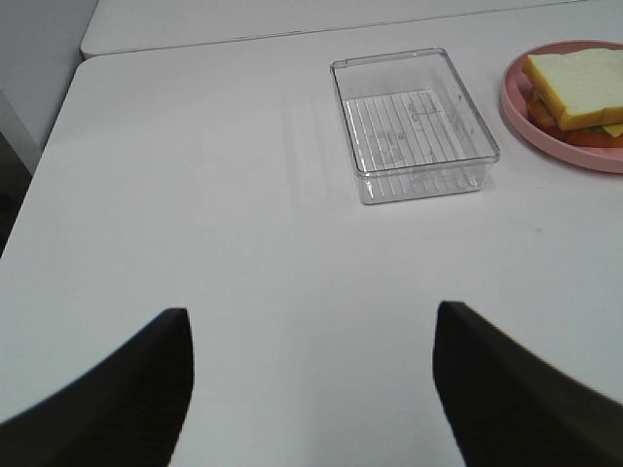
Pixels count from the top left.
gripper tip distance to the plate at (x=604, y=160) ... 17.7 in.
